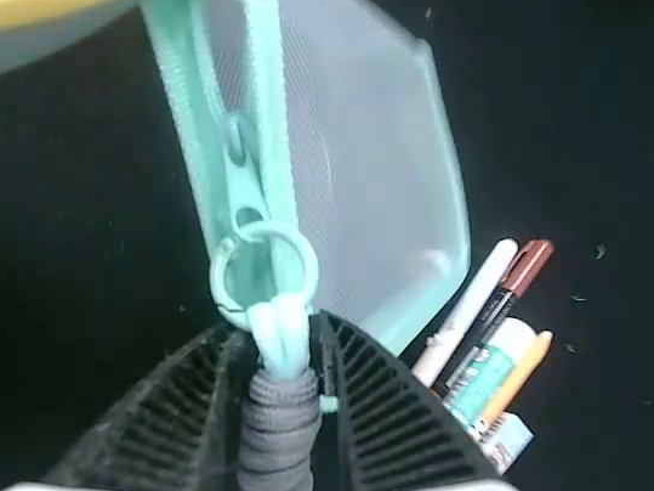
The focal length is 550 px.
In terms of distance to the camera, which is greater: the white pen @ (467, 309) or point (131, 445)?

The white pen @ (467, 309)

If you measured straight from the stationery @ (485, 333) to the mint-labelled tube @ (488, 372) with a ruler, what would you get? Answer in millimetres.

22 millimetres

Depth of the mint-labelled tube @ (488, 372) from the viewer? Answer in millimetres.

295 millimetres

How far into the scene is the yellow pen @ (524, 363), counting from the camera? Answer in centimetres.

31.1 centimetres

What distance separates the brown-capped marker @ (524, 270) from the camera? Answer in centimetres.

32.3 centimetres

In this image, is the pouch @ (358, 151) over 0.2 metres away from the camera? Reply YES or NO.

YES

